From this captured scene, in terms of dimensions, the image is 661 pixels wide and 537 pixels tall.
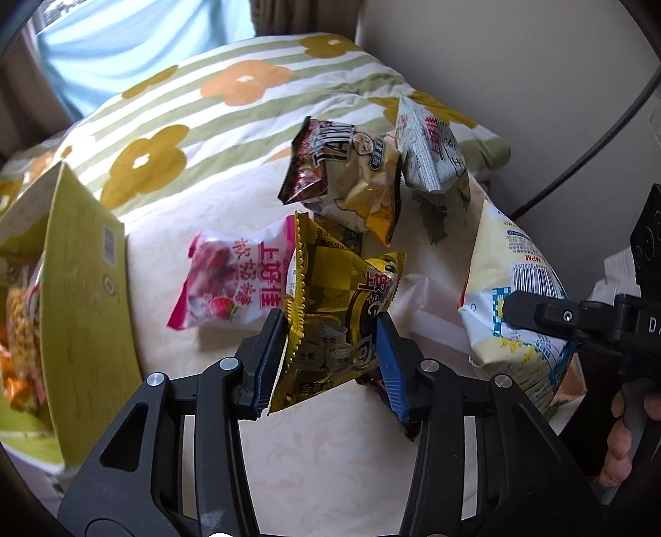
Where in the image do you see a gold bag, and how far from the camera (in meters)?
(331, 314), 0.106 meters

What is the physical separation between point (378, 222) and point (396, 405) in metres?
0.16

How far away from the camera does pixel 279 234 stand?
212mm

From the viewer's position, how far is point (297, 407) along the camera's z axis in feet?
0.63

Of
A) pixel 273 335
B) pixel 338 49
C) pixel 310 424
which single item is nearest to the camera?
pixel 273 335

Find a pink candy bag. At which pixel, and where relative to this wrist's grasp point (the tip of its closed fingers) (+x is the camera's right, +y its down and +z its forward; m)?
(231, 285), offset (-0.082, -0.010, 0.070)

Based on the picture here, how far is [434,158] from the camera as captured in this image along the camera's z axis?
18.4 centimetres

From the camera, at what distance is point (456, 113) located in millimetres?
523

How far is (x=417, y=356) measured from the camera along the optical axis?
82 millimetres

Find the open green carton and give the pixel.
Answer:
[87,297]

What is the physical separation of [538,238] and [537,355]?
70.6 centimetres

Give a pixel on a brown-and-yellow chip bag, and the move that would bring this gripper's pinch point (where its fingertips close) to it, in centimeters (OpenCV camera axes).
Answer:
(350,181), offset (1.7, -9.3, 6.5)

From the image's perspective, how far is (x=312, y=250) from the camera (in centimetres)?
10.4

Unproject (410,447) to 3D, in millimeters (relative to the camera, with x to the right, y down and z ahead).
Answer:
(75, 179, 178)

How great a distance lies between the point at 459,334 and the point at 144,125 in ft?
2.94

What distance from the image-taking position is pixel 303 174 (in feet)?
0.64

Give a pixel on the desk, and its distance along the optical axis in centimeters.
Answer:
[322,462], 16.9 centimeters

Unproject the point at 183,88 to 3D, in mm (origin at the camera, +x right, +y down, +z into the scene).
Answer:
(-493, -561, 609)

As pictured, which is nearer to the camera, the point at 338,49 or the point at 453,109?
the point at 453,109

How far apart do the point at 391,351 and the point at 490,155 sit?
22.84 inches

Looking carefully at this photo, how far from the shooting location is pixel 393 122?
20.39 inches

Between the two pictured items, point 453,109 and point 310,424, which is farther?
point 453,109

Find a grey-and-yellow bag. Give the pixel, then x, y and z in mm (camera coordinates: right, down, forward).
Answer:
(429,157), at (79, -79, 181)
